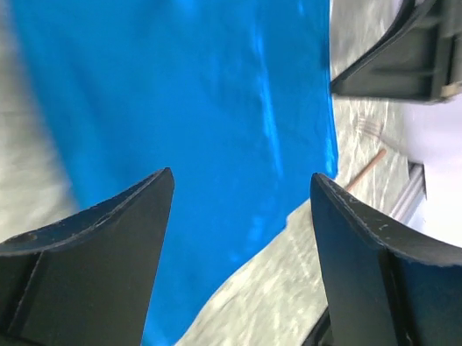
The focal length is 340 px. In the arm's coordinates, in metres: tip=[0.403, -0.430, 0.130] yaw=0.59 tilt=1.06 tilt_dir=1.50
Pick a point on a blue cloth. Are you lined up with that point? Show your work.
Blue cloth: pixel (197, 78)
Spot straight below the gripper: (119, 149)
Error right in the picture ≈ 0.062 m
Error up in the picture ≈ 0.048 m
Picture right, in the arm's axes = (cos(yaw), sin(yaw)) = (cos(0.59), sin(0.59)) = (0.831, 0.556)
Picture up, in the arm's axes = (-sin(yaw), cos(yaw)) = (-0.556, 0.831)
Move = error right × picture right + error up × picture up = 0.062 × (0.831, 0.556) + 0.048 × (-0.556, 0.831) = (0.025, 0.074) m
Target = tip + move = (0.403, -0.430) + (0.025, 0.074) = (0.428, -0.356) m
Distance to move = √(0.025² + 0.074²) = 0.078 m
Lined up (within 0.02 m)? 0.078 ≥ 0.02, so no
